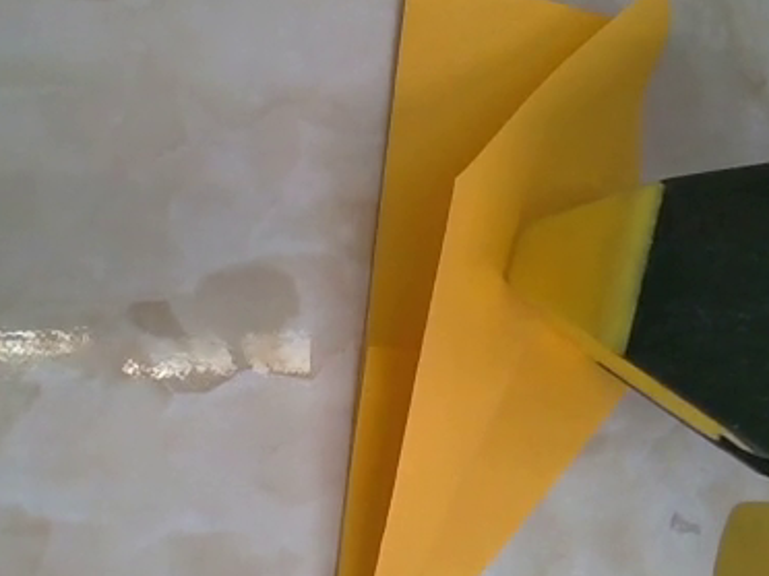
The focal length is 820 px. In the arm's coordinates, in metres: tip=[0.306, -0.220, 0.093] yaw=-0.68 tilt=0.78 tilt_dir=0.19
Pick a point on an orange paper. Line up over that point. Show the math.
Orange paper: pixel (476, 360)
Where the gripper would land: (95, 453)
Offset right in the picture ≈ 0.098 m
Offset up in the picture ≈ 0.017 m
Picture right, in the arm's axes = (cos(yaw), sin(yaw)) = (cos(-0.68), sin(-0.68)) = (0.778, -0.629)
Picture up, in the arm's axes = (-sin(yaw), cos(yaw)) = (0.629, 0.778)
Move = offset right × picture right + offset up × picture up = 0.098 × (0.778, -0.629) + 0.017 × (0.629, 0.778) = (0.087, -0.048) m
Goal = tip + move = (0.306, -0.220) + (0.087, -0.048) = (0.393, -0.268) m
Distance to move = √(0.087² + (-0.048)²) = 0.099 m
Lined up before the move (within 0.02 m)? 0.099 ≥ 0.02, so no
